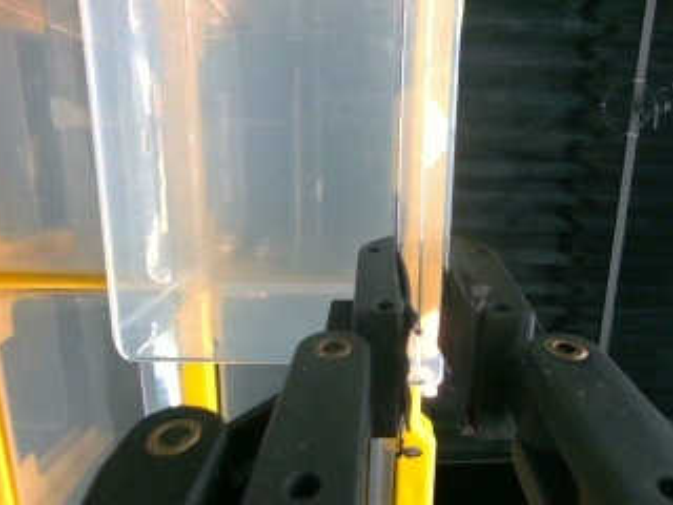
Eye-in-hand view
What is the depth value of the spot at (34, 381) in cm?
22 cm from the camera.
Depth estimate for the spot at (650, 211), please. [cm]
Close to 207 cm.
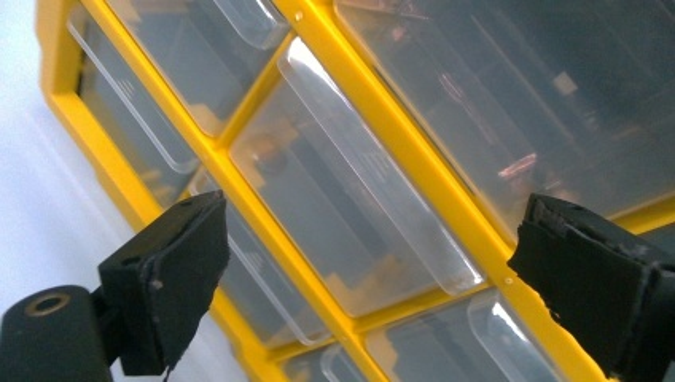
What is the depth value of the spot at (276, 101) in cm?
15 cm from the camera.
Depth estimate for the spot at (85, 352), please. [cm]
Close to 5 cm.
